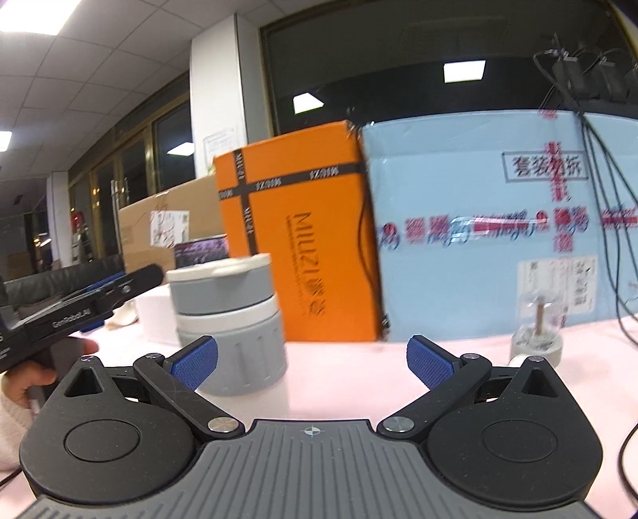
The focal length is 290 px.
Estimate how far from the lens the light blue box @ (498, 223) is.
approximately 30.9 cm
